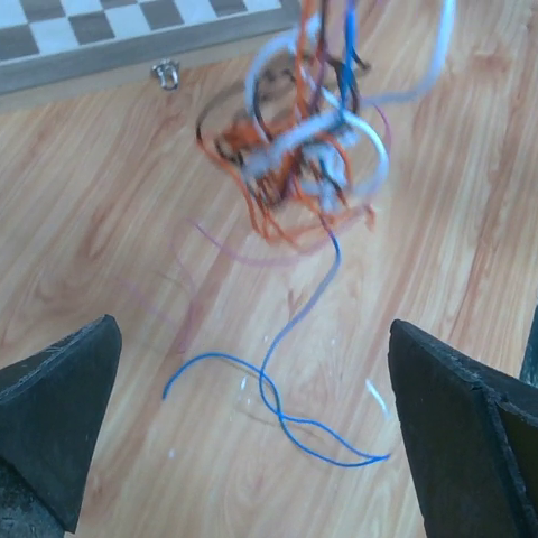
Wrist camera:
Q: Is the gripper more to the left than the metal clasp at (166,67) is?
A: No.
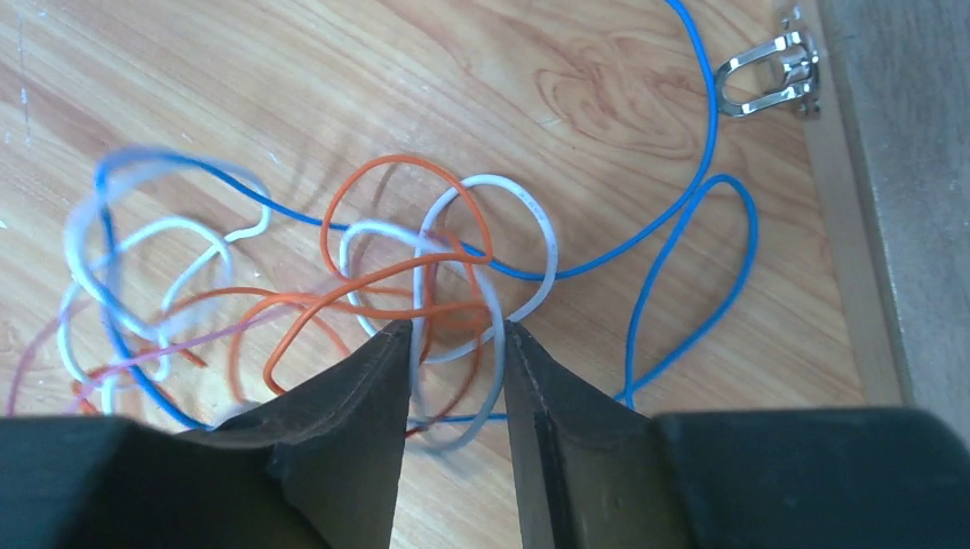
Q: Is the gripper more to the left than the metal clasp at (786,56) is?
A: Yes.
